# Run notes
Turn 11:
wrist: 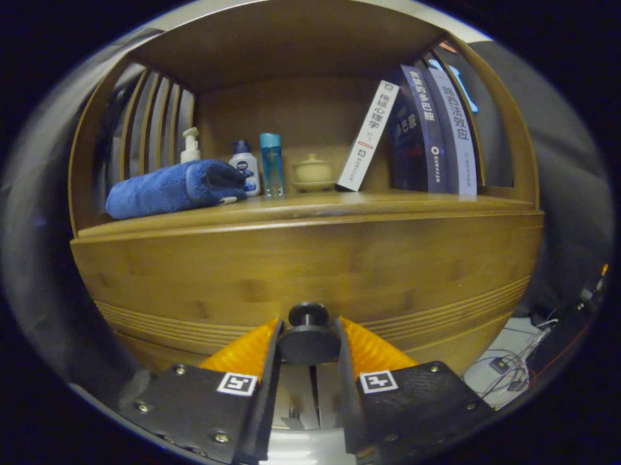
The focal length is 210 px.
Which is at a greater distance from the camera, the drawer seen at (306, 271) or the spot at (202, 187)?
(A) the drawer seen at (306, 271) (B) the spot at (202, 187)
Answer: B
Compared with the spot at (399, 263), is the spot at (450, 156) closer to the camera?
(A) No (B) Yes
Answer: A
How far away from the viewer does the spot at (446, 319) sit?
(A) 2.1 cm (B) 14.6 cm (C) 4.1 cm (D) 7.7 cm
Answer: B
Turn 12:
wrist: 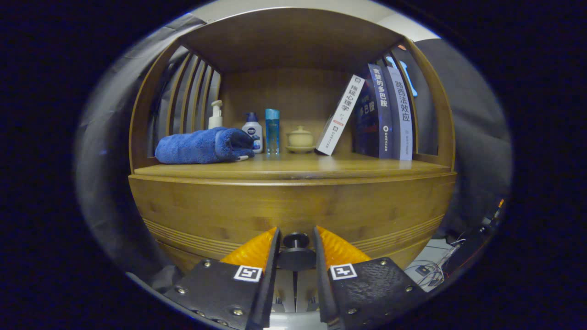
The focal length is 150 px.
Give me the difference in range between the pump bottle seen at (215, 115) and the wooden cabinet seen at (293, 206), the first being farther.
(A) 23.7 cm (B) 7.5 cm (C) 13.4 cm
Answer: A
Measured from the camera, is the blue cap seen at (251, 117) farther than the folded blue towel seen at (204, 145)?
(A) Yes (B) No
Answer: A
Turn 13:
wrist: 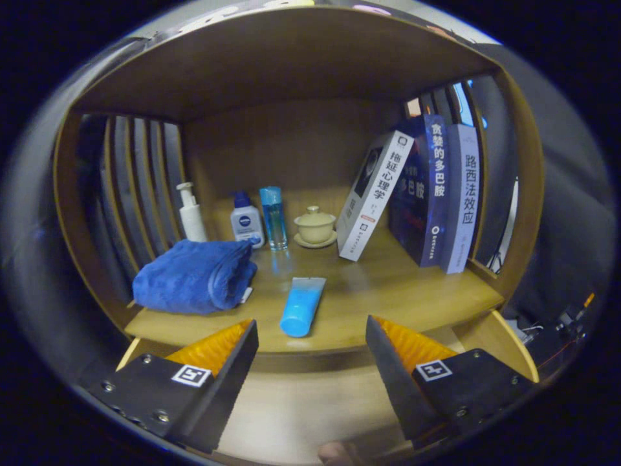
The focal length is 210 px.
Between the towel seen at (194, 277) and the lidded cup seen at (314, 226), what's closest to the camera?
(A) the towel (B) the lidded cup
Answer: A
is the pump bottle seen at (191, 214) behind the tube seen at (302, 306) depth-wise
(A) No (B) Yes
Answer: B
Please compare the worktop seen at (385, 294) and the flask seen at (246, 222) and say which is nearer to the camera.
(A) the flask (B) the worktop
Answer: B
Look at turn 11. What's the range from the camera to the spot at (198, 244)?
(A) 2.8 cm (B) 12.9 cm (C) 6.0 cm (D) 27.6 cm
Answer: B
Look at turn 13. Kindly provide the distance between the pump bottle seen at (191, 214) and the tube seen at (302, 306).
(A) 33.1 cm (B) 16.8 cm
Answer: A
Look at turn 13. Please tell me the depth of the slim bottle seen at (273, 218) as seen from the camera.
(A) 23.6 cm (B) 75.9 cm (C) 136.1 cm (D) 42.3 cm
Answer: D
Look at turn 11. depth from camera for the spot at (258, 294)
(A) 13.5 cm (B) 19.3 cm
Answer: A
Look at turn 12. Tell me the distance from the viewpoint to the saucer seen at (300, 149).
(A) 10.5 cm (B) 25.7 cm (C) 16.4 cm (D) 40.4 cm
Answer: D
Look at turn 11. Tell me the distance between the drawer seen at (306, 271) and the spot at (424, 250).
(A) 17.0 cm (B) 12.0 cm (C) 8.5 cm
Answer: C
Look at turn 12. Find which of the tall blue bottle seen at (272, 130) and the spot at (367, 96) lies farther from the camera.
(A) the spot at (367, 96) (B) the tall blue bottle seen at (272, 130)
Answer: B
